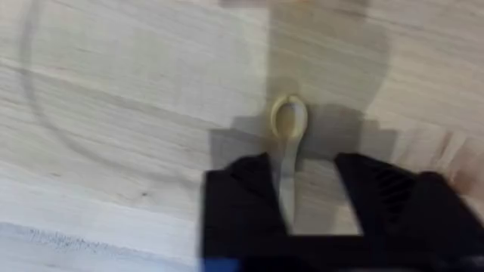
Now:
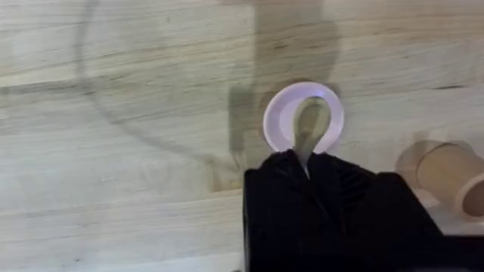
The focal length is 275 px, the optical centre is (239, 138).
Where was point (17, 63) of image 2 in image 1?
out of view
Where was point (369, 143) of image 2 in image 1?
out of view
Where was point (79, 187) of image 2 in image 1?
[221, 91]
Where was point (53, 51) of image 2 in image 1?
out of view
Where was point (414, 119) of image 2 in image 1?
out of view
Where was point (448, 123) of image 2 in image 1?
out of view
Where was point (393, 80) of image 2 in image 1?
out of view
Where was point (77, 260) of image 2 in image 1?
[144, 195]
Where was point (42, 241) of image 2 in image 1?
[111, 149]
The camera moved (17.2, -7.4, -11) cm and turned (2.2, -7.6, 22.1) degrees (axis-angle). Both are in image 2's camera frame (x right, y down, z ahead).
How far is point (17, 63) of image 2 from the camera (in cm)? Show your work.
Match in image 1: out of view, so can't triangulate
Depth ≈ 24.2 cm
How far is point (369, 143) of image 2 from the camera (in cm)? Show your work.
Match in image 1: out of view, so can't triangulate
Depth ≈ 29.1 cm
